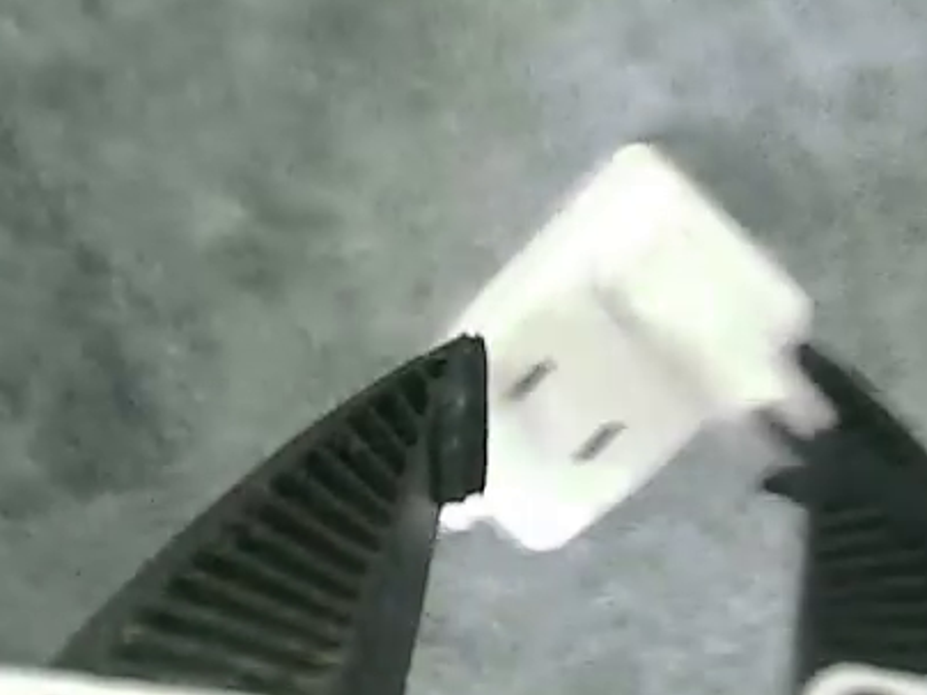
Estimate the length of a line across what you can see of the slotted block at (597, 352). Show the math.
Actual size ≈ 4.2 cm
Edge pixels: (539, 230), (654, 472)
Apparent size = √((654 − 539)² + (472 − 230)²) = 268 px
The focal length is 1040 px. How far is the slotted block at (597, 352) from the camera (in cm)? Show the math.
Distance = focal length × actual size ÷ apparent size = 1040 × 4.2 ÷ 268 = 16.3 cm
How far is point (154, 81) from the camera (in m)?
0.152
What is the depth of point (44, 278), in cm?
15.6
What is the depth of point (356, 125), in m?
0.155
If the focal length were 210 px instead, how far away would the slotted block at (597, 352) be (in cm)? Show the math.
Distance = focal length × actual size ÷ apparent size = 210 × 4.2 ÷ 268 = 3.3 cm
